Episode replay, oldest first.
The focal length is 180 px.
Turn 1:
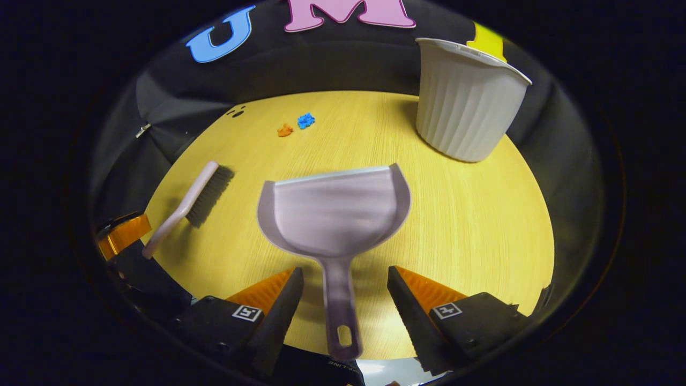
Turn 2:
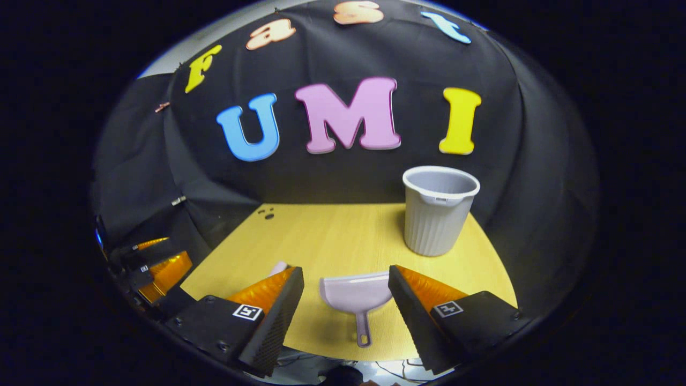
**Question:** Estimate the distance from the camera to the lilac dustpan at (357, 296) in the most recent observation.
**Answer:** 35.8 centimeters

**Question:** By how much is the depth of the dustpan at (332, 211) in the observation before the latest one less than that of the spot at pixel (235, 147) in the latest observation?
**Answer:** 35.7 centimeters

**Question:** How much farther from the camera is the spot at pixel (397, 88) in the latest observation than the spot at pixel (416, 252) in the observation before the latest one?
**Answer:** 21.3 centimeters

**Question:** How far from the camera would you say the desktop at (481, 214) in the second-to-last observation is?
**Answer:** 19.8 centimeters

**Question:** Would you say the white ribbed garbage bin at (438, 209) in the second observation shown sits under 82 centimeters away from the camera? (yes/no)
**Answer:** yes

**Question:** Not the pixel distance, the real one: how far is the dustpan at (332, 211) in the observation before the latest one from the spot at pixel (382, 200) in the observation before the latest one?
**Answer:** 6.8 centimeters

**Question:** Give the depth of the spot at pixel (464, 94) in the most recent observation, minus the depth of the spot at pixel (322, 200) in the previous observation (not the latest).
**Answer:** 11.5 centimeters

